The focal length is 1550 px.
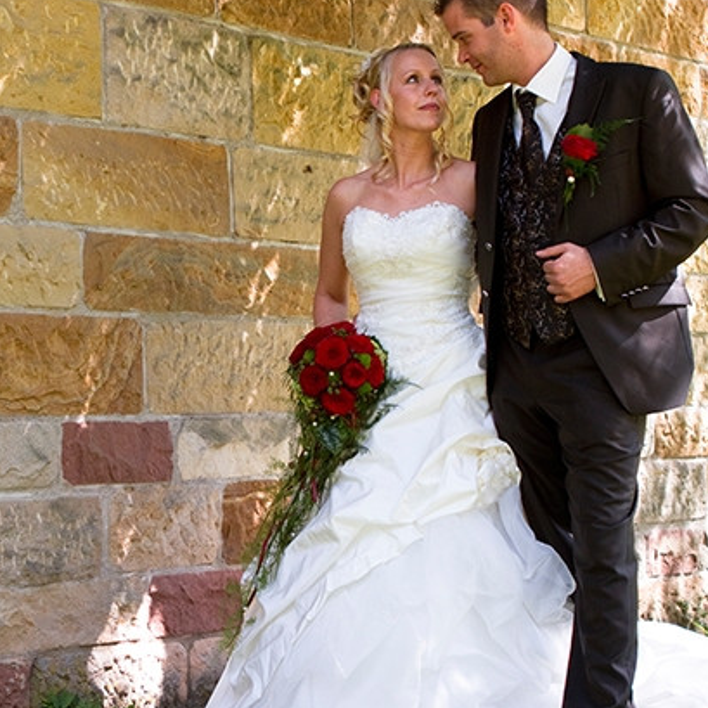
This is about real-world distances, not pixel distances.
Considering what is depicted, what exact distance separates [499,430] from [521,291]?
1.29 ft

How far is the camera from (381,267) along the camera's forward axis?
4240mm

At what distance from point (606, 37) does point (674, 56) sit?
423mm

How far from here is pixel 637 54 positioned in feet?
20.0

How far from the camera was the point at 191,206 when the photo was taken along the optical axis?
14.7 ft

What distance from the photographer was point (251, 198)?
4667 millimetres

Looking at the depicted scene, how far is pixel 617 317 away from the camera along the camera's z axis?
150 inches

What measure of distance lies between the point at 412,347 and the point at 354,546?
0.57 metres

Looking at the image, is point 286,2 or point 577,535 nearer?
point 577,535

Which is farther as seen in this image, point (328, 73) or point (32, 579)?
point (328, 73)

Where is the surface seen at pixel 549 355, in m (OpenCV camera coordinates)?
(0.50, 0.00, 3.94)

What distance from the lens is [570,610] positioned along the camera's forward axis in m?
4.04

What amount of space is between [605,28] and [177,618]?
290 centimetres

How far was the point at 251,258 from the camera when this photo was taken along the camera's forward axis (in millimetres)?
4672

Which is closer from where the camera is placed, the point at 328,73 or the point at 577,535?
the point at 577,535

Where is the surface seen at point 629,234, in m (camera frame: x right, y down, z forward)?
(0.67, -0.29, 3.77)

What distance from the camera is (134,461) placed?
4334mm

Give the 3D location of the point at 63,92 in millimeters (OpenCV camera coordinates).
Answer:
(-784, -705, 4187)

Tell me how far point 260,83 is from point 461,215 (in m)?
0.86

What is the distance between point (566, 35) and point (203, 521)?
243 centimetres

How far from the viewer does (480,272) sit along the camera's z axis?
13.3 ft
